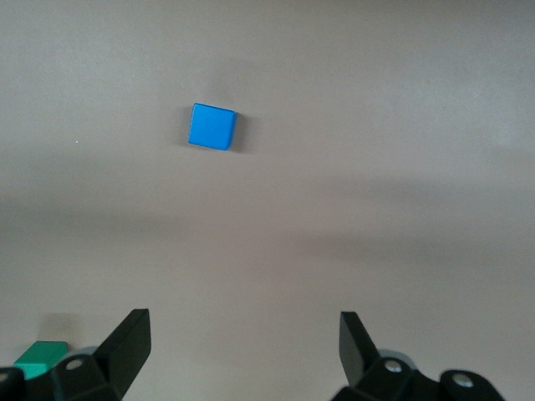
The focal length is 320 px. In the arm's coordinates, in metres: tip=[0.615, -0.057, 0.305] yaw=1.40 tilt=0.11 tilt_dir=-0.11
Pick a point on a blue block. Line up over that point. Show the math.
Blue block: pixel (212, 123)
Going straight down, the gripper lands at: (258, 195)
Offset right in the picture ≈ -0.053 m
Offset up in the picture ≈ 0.100 m
Picture right, in the arm's axes = (cos(yaw), sin(yaw)) = (cos(1.40), sin(1.40)) = (0.170, 0.985)
Picture up, in the arm's axes = (-sin(yaw), cos(yaw)) = (-0.985, 0.170)
Move = offset right × picture right + offset up × picture up = -0.053 × (0.170, 0.985) + 0.100 × (-0.985, 0.170) = (-0.108, -0.035) m
Goal = tip + move = (0.615, -0.057) + (-0.108, -0.035) = (0.507, -0.092) m
Length of the move = √((-0.108)² + (-0.035)²) = 0.114 m
Lined up already (within 0.02 m)? 0.114 ≥ 0.02, so no
